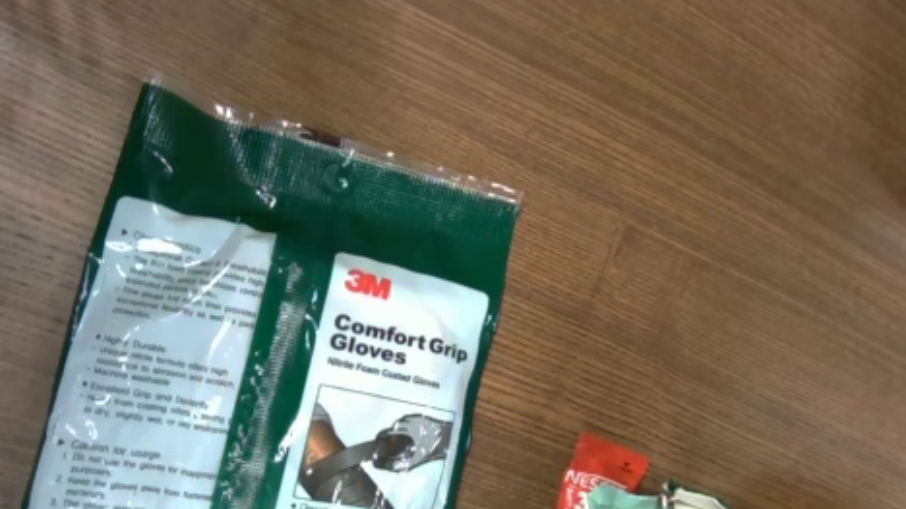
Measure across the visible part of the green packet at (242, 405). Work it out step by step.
True span ≈ 13.3 cm
Opposite edges: (62, 358), (461, 463)
Span in pixels = √((461 − 62)² + (463 − 358)²) = 413 px
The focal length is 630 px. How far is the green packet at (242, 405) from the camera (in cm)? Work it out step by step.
Depth = focal length × true span ÷ span in pixels = 630 × 13.3 ÷ 413 = 20.3 cm
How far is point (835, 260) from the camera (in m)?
0.317
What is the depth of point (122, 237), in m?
0.205
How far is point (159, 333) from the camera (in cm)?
20.2
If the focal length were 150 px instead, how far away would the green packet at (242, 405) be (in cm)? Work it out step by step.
Depth = focal length × true span ÷ span in pixels = 150 × 13.3 ÷ 413 = 4.8 cm
